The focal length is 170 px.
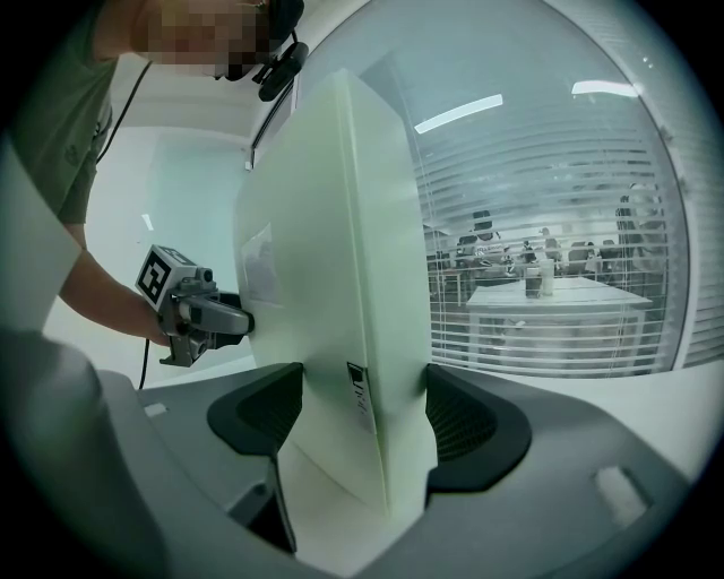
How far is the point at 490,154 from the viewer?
0.742ft

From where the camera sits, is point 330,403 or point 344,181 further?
point 330,403

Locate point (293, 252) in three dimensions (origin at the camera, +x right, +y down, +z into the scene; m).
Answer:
(-0.040, -0.018, 0.093)

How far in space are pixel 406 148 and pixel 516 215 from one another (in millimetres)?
284

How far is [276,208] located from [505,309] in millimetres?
369

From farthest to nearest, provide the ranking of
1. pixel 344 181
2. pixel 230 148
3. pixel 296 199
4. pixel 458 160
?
pixel 230 148, pixel 458 160, pixel 296 199, pixel 344 181

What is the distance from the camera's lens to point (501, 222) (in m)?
0.245

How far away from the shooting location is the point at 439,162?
29.5 cm

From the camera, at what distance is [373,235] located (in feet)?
0.214

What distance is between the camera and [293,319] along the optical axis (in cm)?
10.0

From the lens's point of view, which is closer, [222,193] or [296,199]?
[296,199]

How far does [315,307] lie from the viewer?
8.5 centimetres

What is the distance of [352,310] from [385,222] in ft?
0.129

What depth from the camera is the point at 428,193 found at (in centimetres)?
32.9

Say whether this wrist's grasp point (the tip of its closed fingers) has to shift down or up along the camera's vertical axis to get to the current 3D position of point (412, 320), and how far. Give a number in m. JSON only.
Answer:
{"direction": "up", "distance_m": 0.036}

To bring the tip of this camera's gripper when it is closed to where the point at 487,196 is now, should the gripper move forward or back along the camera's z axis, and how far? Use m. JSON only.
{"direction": "forward", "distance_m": 0.146}

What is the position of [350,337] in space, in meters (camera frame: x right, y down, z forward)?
(-0.006, 0.023, 0.071)

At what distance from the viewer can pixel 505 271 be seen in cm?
25.5

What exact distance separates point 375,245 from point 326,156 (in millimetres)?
49

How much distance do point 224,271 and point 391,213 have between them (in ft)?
4.524

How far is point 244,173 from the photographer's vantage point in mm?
1050

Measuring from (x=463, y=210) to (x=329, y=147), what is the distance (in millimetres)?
317

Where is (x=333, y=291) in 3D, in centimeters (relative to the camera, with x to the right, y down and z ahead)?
(-1.3, 0.3, 7.5)

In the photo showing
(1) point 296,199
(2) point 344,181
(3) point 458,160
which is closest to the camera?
(2) point 344,181

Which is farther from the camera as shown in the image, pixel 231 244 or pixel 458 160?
pixel 231 244

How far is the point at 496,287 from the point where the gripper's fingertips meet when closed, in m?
0.304

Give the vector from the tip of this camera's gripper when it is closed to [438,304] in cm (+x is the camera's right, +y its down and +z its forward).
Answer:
(17.1, -0.9, 24.7)
